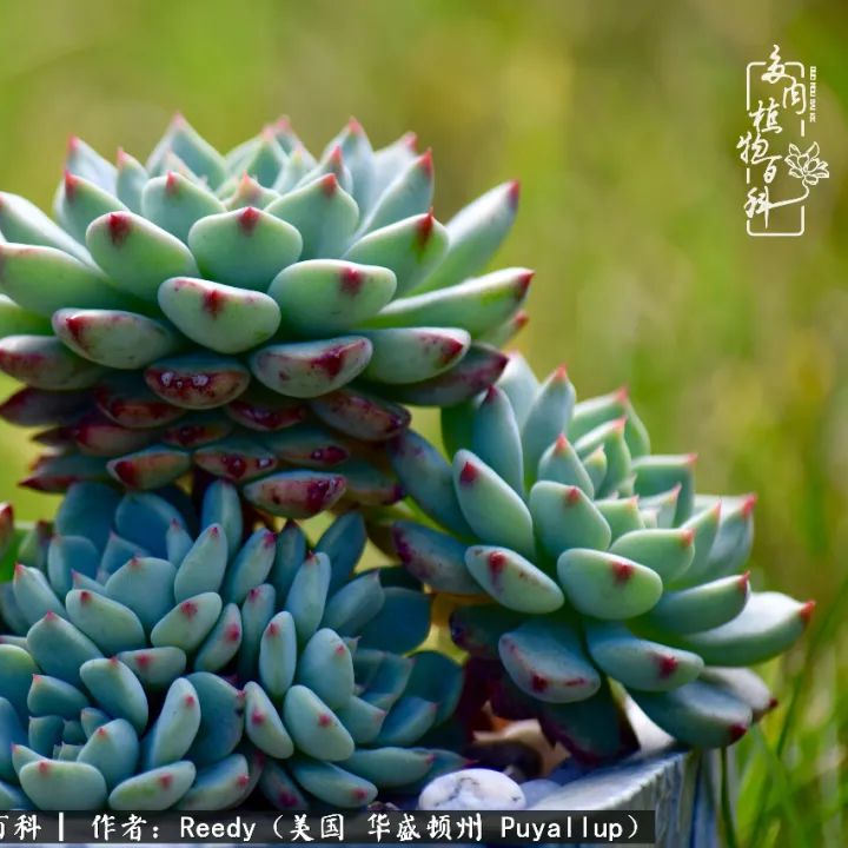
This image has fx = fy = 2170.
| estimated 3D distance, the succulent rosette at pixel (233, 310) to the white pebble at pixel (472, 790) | 7.5 centimeters. |
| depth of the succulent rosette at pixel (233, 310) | 30.2 centimeters. |
